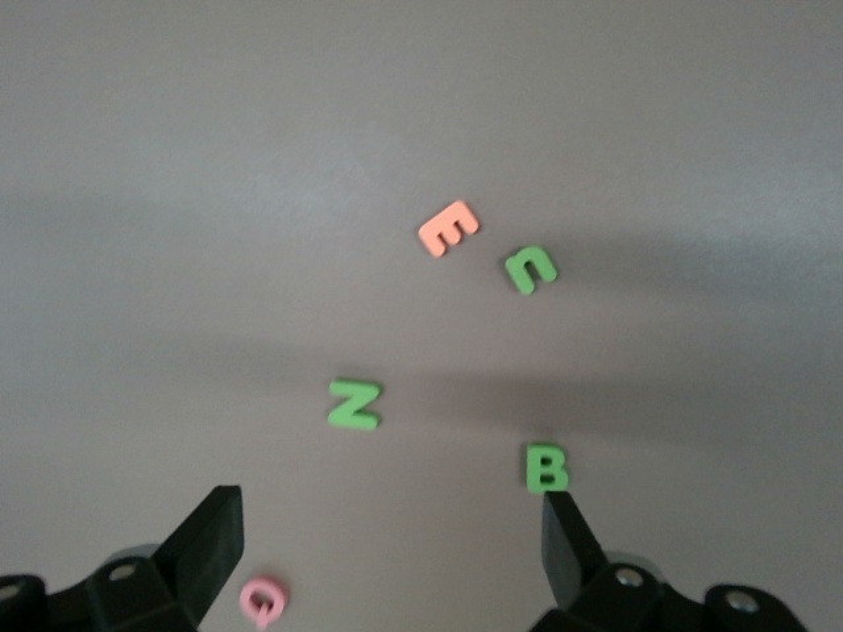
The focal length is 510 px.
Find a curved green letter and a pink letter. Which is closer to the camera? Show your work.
Curved green letter: at (532, 256), depth ≈ 29.4 cm
Pink letter: at (264, 599), depth ≈ 36.4 cm
Depths: 29.4 < 36.4
Closer: curved green letter
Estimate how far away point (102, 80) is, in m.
0.311
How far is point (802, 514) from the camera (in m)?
0.312
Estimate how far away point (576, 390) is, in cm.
31.3
